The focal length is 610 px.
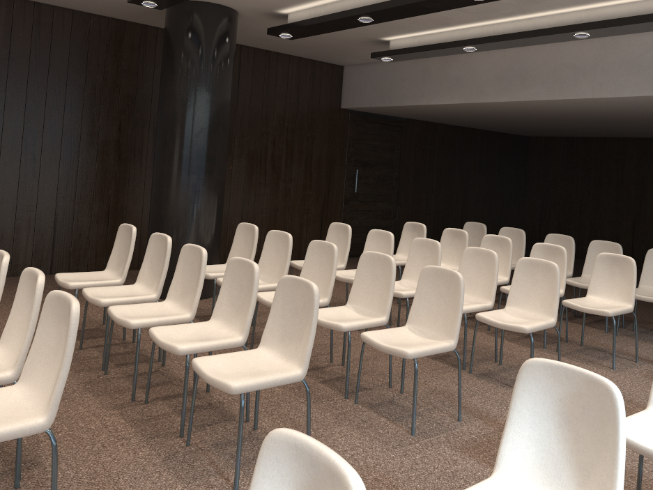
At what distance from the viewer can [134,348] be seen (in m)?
4.90

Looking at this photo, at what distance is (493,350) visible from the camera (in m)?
5.61

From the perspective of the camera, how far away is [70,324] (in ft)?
8.19

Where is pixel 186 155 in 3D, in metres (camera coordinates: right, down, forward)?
(-1.47, -0.94, 6.33)

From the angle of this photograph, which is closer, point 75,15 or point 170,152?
point 170,152

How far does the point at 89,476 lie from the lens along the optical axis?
3.04 meters

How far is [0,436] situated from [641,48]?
6423 mm

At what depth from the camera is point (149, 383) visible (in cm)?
388

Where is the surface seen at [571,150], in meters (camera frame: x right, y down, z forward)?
(5.05, -1.95, 12.49)

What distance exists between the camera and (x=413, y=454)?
3.53 m

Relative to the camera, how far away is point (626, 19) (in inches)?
200

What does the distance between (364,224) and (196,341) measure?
23.2ft

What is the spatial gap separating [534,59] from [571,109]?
110cm

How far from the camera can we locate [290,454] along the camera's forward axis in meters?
1.51

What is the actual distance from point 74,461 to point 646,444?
2.60m

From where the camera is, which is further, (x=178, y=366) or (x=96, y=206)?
(x=96, y=206)

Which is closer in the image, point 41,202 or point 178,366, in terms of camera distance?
point 178,366

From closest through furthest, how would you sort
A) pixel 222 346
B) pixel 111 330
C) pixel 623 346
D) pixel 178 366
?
pixel 222 346 < pixel 111 330 < pixel 178 366 < pixel 623 346

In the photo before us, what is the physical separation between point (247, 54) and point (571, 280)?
519 centimetres

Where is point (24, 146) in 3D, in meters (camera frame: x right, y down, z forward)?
(-3.45, -1.11, 6.86)

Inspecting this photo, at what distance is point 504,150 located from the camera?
12736 mm

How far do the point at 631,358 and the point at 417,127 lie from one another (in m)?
6.21

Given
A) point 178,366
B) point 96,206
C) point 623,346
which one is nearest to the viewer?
point 178,366
